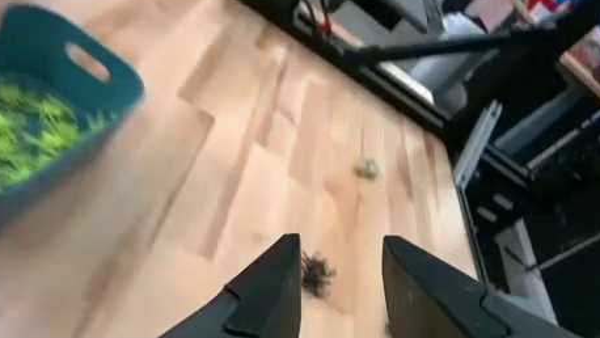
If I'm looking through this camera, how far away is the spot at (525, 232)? 282.2 centimetres
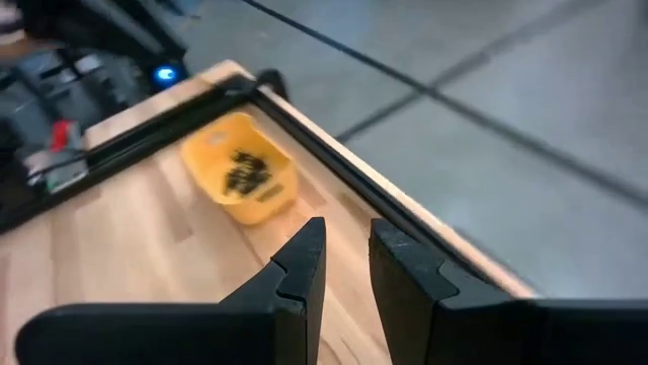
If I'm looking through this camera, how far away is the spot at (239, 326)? 3.6 centimetres
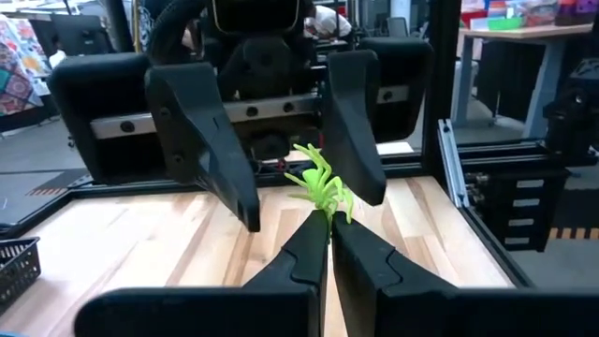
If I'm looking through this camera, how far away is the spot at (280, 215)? 49.1 centimetres
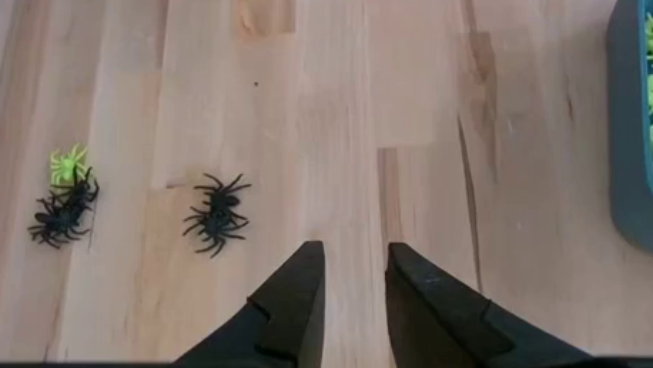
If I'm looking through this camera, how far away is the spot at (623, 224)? 20.3 centimetres
